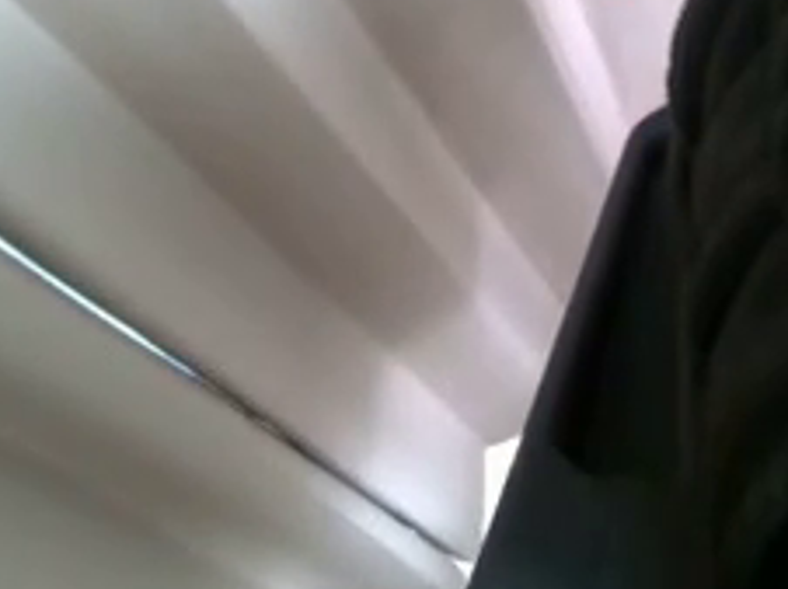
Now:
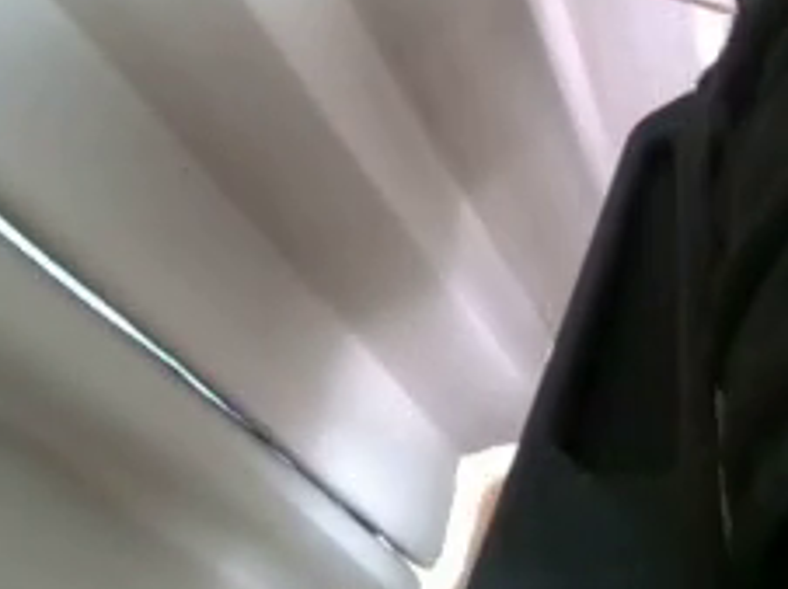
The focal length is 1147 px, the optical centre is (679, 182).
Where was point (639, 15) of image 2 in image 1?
[656, 9]
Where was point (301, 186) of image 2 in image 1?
[312, 196]
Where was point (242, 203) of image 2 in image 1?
[254, 217]
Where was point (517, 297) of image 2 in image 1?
[539, 292]
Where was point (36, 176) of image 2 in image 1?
[41, 204]
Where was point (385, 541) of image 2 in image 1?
[423, 545]
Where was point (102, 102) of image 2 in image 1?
[103, 126]
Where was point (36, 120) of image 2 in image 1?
[37, 148]
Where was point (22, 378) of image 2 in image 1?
[44, 406]
